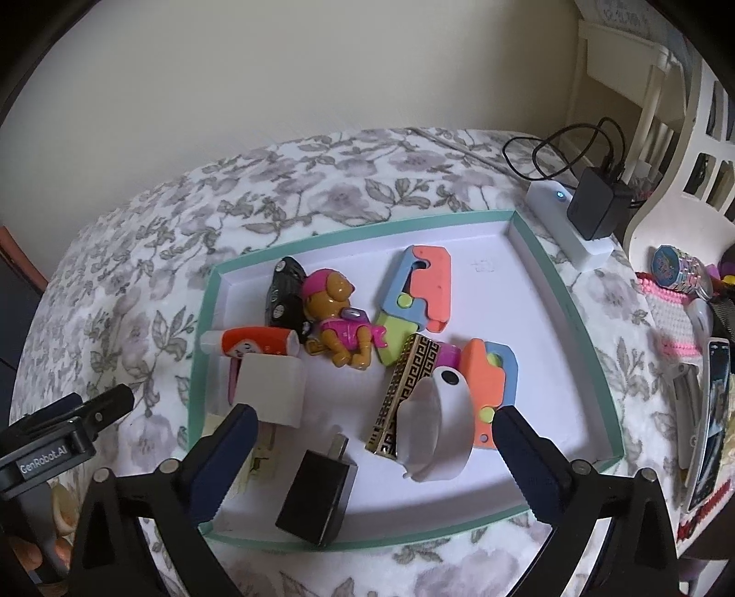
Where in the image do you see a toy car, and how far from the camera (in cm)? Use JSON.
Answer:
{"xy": [283, 289], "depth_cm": 20.5}

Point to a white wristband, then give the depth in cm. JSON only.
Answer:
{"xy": [437, 432], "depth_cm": 12.0}

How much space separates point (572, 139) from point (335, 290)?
0.55 meters

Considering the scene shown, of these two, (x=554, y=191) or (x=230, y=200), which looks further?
(x=230, y=200)

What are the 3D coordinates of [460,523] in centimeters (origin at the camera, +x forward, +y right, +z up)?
(14.0, 5.5, -12.6)

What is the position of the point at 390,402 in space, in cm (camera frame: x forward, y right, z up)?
(16.6, 1.1, -4.7)

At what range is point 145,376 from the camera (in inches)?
8.60

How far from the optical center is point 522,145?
34.8 centimetres

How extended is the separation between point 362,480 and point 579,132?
0.66 meters

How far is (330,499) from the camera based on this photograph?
126 mm

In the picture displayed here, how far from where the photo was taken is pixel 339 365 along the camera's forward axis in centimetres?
17.9

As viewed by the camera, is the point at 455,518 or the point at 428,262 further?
the point at 428,262

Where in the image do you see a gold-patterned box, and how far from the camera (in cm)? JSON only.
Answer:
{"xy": [404, 395], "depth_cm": 16.6}

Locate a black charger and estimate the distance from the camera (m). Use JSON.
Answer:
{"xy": [317, 496], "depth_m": 0.127}

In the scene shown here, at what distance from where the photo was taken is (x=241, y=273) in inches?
9.69

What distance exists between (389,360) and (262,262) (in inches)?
5.81

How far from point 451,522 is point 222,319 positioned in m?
0.24

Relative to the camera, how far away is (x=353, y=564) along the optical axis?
135 mm

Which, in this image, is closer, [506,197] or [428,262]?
[428,262]

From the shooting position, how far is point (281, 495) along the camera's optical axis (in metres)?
0.16

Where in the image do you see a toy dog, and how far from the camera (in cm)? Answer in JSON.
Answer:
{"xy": [338, 317], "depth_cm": 19.7}

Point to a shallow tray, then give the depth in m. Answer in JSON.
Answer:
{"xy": [558, 294], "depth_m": 0.191}

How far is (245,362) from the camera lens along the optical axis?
165 millimetres
